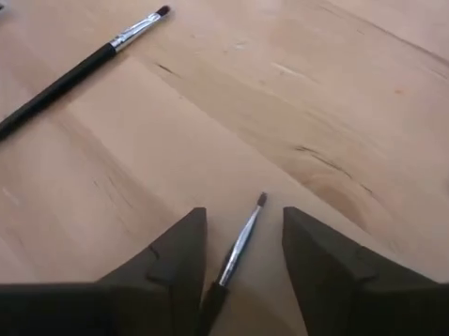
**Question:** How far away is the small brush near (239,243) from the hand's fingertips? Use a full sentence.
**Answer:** Measured at the fingertips, my distance to the small brush near (239,243) is 0.7in.

